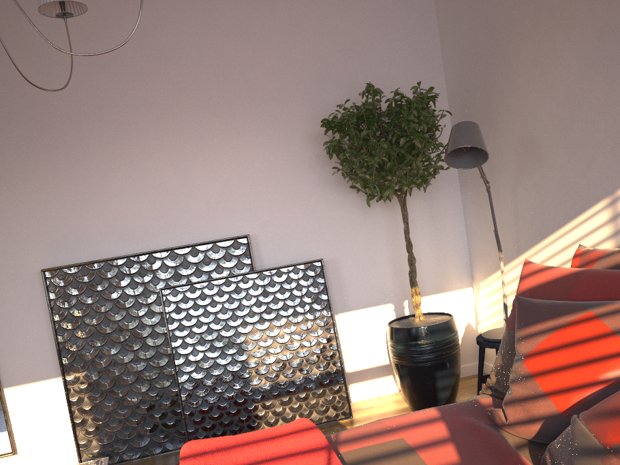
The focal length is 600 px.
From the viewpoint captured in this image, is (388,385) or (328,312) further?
(388,385)

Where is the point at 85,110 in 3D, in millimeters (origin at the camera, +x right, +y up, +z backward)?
(-1351, 731, -3689)

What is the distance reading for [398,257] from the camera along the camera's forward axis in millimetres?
4094

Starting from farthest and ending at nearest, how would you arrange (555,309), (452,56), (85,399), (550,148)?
(452,56)
(85,399)
(550,148)
(555,309)

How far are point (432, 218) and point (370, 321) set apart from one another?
2.70 ft

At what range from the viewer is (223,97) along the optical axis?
3.85 meters

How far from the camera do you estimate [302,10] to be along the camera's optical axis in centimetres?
395

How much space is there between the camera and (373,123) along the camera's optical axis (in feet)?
11.7

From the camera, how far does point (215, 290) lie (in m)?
3.68

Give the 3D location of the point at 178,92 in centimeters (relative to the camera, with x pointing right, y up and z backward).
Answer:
(-81, 87, -380)

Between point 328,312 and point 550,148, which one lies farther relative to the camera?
point 328,312

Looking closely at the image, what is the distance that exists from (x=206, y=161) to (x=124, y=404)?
158 centimetres

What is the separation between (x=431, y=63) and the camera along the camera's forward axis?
4.13m

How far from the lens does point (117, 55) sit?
3.73 metres

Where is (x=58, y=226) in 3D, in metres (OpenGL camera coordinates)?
(-1.52, 0.04, -3.66)

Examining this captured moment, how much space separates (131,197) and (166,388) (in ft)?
3.93

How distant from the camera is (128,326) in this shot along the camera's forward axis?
364cm

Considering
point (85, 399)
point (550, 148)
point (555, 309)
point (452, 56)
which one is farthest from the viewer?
point (452, 56)

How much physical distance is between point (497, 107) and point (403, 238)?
104cm

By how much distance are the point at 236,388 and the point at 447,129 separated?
7.28 feet

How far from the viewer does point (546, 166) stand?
10.4 feet

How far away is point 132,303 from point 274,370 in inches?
37.6

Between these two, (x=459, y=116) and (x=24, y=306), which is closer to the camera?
(x=24, y=306)
